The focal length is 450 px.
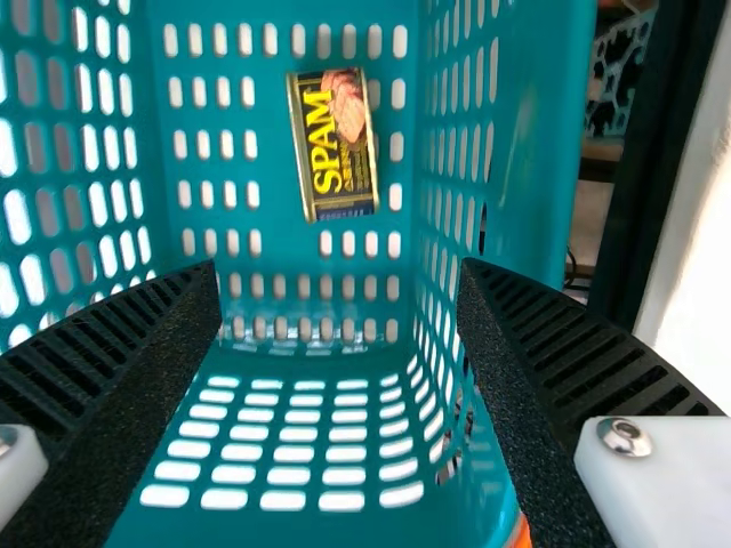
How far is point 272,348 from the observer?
0.311 metres

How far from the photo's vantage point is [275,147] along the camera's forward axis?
0.272 meters

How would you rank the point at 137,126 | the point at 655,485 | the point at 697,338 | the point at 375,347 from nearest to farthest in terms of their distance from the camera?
the point at 655,485 < the point at 697,338 < the point at 137,126 < the point at 375,347

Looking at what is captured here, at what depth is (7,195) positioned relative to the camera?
189 millimetres

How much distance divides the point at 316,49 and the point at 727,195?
214 millimetres

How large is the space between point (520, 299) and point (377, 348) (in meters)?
0.209

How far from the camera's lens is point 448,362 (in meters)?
0.237

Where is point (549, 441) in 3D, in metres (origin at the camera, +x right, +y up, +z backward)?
(0.032, -0.030, -0.076)

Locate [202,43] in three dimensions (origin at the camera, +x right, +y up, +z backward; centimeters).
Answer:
(-9.5, 13.0, -25.6)

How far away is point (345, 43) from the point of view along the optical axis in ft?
0.835

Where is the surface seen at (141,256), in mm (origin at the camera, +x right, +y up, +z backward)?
(-136, 7, -268)

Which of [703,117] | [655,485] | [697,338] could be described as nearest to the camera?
[655,485]

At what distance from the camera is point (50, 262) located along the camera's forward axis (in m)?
0.211

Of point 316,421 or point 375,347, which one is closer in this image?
point 316,421

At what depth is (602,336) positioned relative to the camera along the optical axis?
0.094m

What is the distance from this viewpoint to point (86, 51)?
222mm

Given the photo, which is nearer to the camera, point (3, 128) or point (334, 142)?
point (3, 128)

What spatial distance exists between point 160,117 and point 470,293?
0.769 ft

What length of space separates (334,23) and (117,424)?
0.784ft

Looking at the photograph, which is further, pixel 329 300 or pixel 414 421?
pixel 329 300

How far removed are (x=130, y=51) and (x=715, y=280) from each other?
1.041 feet

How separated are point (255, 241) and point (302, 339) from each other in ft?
0.246

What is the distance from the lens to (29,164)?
19.7 centimetres
